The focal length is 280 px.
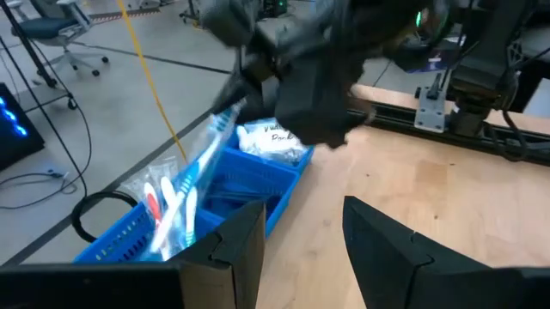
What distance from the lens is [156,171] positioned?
0.354 metres

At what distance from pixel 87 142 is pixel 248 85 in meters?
2.242

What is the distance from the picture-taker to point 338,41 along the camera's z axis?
8.19 inches

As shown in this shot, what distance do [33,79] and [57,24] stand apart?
1.967 ft

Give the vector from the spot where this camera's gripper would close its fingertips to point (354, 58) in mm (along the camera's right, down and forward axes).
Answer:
(50, -97, 107)

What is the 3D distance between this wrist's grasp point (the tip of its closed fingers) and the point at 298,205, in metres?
0.305

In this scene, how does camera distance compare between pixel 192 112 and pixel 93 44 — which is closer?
pixel 192 112

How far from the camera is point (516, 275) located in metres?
0.037

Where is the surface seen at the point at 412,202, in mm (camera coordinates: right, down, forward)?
(198, 65, 407)

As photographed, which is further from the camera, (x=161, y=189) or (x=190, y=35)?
(x=190, y=35)

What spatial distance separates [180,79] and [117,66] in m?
0.950

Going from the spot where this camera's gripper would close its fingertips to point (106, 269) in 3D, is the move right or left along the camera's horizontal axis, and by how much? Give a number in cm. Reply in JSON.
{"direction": "left", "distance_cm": 3.2}

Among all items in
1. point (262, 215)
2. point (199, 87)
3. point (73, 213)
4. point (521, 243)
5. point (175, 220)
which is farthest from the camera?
point (199, 87)

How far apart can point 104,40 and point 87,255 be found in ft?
15.042

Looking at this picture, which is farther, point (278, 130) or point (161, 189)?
point (278, 130)

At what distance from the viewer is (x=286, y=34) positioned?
0.234 metres

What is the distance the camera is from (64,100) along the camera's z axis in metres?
2.529

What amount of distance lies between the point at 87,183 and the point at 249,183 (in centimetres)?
168.1

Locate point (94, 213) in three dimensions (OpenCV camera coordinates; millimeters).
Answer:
(-952, 288, 1431)

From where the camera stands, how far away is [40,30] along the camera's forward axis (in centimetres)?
268.7

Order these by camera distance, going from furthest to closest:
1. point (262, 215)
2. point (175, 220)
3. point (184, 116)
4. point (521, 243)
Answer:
1. point (184, 116)
2. point (521, 243)
3. point (175, 220)
4. point (262, 215)

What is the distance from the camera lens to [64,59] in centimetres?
309.8

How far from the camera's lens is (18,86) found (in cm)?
253.2

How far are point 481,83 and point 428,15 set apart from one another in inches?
11.78

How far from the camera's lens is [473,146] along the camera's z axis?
0.489 metres

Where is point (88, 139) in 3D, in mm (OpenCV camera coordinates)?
(-1401, -137, 2040)

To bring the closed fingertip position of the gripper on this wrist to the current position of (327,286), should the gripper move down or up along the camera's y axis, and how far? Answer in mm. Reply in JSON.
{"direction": "down", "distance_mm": 127}
